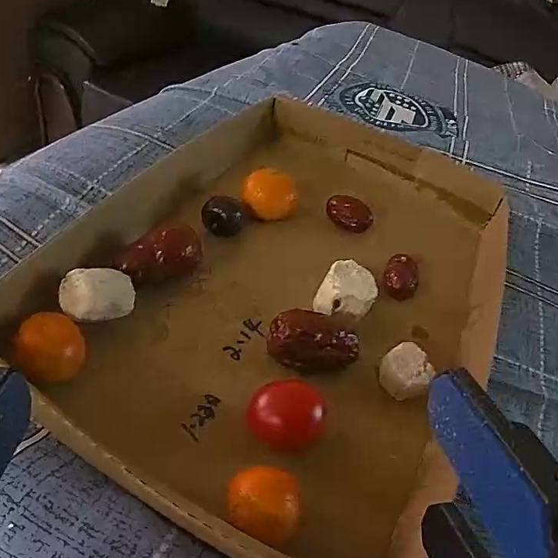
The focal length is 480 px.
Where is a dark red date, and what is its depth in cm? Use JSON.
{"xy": [303, 340], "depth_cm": 21.0}
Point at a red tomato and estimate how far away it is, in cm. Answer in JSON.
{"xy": [286, 414], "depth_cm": 17.6}
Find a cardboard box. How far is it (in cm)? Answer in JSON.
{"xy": [187, 344], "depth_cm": 22.3}
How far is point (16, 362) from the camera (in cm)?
18.5
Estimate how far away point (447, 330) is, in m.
0.250
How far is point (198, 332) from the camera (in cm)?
23.0
